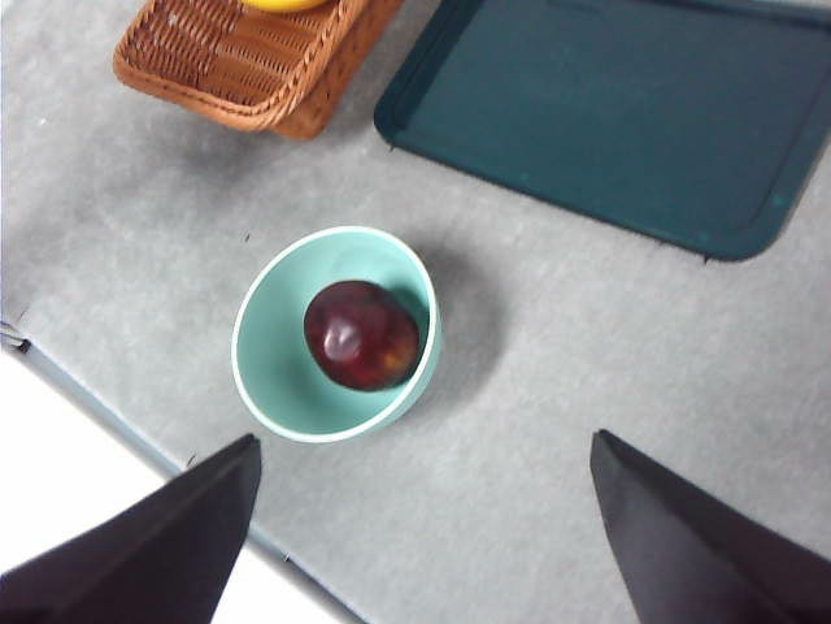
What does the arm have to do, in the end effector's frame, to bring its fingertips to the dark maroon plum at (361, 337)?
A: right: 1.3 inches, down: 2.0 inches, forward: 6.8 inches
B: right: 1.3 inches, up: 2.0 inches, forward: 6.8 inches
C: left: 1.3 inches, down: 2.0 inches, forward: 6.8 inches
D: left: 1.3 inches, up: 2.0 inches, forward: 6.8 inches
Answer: C
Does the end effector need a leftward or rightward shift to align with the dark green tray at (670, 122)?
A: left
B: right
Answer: B
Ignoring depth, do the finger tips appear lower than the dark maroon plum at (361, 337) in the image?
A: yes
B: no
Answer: A
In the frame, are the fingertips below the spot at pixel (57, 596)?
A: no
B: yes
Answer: A
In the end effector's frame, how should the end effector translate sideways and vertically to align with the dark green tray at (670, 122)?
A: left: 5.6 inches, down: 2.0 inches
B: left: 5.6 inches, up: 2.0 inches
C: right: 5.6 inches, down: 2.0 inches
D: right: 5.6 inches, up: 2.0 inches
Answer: D
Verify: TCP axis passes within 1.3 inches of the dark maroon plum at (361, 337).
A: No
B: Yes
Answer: A
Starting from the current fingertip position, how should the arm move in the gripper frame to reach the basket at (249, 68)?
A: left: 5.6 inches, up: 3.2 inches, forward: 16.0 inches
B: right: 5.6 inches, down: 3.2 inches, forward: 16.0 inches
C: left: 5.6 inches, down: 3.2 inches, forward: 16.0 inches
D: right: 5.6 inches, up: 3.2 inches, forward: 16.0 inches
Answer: A
